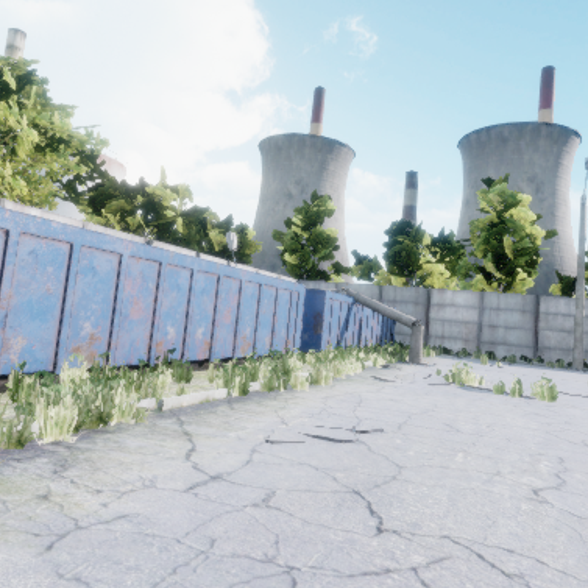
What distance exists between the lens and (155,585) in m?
2.46

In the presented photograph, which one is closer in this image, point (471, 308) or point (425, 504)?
point (425, 504)

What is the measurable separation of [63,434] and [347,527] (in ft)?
9.17

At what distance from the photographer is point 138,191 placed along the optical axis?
23.3m

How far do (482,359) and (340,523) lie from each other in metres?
20.6

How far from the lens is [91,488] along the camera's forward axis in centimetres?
360

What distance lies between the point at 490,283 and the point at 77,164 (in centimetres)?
2292

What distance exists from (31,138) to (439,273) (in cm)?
2796

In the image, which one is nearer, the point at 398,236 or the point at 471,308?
the point at 471,308

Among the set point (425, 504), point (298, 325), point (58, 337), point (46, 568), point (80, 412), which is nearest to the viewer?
point (46, 568)

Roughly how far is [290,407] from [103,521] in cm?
447

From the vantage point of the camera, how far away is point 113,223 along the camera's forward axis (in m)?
21.3

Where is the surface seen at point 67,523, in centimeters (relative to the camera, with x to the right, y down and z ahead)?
(-132, 134, 304)

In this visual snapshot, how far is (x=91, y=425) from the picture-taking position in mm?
5190

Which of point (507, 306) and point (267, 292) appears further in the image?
point (507, 306)

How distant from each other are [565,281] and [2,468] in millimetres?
32662

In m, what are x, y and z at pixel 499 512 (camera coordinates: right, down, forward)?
(1.57, 1.65, 3.88)

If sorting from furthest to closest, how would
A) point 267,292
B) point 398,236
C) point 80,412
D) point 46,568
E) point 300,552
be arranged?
point 398,236 → point 267,292 → point 80,412 → point 300,552 → point 46,568

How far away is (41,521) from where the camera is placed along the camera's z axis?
303cm

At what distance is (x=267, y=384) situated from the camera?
28.5ft

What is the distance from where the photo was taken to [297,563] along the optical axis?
280 cm

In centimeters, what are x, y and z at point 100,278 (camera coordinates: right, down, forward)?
(-297, -26, 772)

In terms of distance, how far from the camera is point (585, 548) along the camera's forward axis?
11.0 feet
